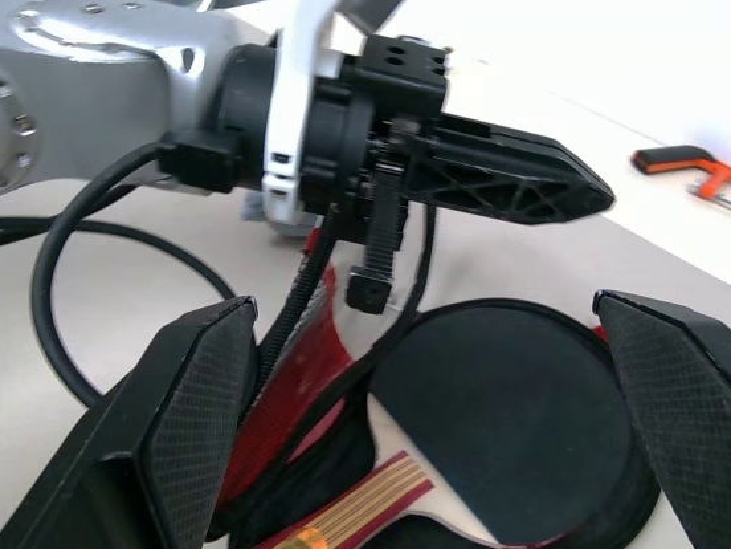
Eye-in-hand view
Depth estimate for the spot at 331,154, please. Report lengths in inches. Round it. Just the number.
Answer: 7
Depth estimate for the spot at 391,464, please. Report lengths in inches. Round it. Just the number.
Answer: 10
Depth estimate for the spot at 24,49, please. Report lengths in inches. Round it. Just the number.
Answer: 6
